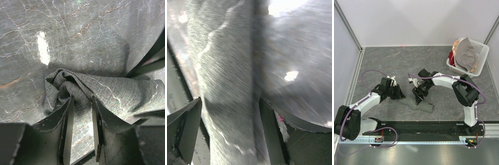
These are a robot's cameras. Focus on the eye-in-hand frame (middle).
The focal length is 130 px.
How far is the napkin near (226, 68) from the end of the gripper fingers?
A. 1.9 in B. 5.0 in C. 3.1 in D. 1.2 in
A
